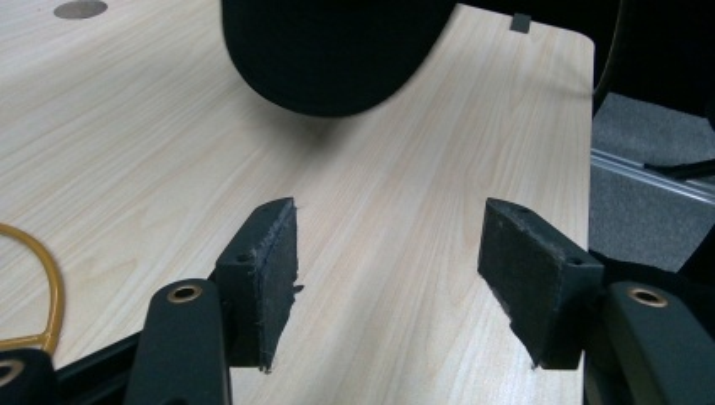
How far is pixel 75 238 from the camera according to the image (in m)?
0.207

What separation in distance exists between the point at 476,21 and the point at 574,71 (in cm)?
12.9

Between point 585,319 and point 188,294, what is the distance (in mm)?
79

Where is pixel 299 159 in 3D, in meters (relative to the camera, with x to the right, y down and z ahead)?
(-0.042, -0.031, 0.261)

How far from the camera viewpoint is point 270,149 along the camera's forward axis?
0.266 metres

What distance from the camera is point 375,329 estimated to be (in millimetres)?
186

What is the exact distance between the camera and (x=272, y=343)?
7.9 centimetres

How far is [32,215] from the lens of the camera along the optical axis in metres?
0.215

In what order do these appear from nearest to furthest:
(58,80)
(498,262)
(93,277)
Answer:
1. (498,262)
2. (93,277)
3. (58,80)

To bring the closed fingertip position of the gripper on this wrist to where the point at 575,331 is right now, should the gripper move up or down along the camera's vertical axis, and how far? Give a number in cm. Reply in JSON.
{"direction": "down", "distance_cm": 1.9}

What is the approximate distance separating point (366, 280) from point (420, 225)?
0.053 meters

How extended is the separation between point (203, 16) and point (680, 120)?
6.421ft

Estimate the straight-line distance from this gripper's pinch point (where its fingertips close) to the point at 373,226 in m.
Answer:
0.114

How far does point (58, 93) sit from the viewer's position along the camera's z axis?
0.949ft

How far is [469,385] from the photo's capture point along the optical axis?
17.1 centimetres

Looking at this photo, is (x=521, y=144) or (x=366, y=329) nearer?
(x=366, y=329)

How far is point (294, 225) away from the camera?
0.332 ft

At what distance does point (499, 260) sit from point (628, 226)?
136.4cm

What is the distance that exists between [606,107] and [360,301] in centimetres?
183.3

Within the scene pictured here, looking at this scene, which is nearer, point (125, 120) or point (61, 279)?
point (61, 279)

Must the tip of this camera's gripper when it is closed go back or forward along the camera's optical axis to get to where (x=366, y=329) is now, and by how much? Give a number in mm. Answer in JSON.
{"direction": "forward", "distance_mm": 72}

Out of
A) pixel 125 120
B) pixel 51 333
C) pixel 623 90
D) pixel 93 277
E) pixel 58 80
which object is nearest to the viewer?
pixel 51 333

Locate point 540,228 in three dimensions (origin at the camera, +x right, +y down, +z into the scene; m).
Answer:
(0.042, 0.006, 0.084)

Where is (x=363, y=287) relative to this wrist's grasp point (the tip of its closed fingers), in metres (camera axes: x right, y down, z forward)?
(-0.007, 0.039, 0.087)

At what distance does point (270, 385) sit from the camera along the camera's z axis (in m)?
0.166

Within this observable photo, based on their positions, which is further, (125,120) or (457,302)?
(125,120)

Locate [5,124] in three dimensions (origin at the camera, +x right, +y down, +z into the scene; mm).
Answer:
(-254, -57, 263)
